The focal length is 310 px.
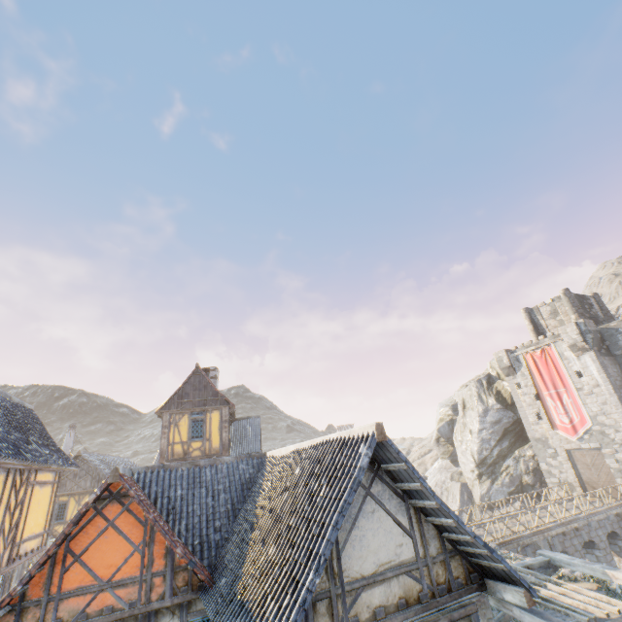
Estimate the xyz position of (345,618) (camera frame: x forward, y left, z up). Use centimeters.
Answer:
(488, -54, -483)

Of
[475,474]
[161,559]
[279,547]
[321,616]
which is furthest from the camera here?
[475,474]

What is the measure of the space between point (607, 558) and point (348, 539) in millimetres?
29176

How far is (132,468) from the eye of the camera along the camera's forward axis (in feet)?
33.4

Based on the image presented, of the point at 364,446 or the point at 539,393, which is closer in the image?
the point at 364,446

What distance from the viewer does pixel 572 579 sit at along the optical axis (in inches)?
526

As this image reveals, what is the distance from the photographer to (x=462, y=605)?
17.8 ft

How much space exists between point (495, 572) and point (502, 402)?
123ft

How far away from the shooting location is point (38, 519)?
39.2 feet

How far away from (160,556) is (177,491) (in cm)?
238

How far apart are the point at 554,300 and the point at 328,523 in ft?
139

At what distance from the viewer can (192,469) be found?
10719mm

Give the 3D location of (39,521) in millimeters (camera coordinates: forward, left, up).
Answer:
(12047, 10522, -8150)

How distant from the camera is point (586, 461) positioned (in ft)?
93.0

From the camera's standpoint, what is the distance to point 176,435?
782 inches

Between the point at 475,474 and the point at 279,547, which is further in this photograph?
the point at 475,474

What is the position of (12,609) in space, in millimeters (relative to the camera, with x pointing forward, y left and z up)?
(6438, 6186, -6186)

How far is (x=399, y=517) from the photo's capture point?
5938 mm

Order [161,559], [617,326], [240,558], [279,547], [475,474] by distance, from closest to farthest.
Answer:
[279,547] < [240,558] < [161,559] < [617,326] < [475,474]

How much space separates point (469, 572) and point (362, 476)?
3.27 metres

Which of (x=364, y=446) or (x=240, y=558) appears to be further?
(x=240, y=558)

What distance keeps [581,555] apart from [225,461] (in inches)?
1025

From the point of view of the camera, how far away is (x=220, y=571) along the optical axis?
297 inches
